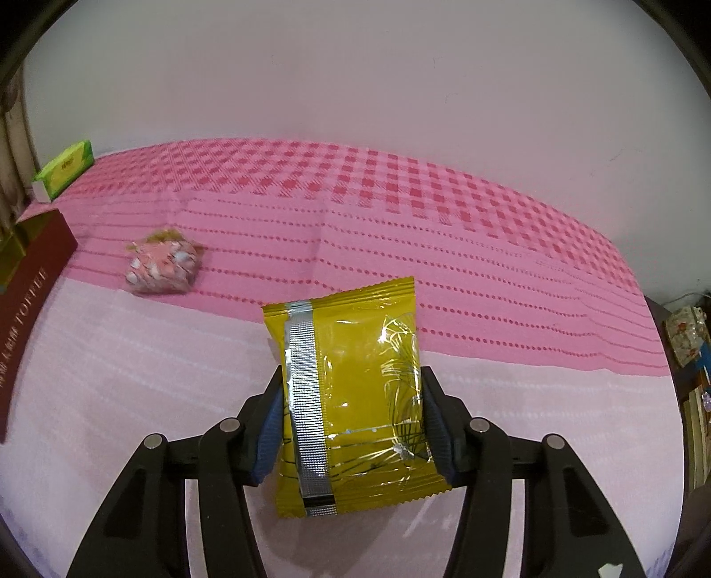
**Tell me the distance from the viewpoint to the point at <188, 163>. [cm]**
27.3 centimetres

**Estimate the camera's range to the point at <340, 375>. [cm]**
10.1 centimetres

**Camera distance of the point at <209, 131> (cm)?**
31.6 centimetres

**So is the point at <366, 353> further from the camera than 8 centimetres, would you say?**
Yep

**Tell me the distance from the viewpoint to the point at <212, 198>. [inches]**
8.8 inches

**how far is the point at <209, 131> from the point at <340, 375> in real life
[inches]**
16.5 inches

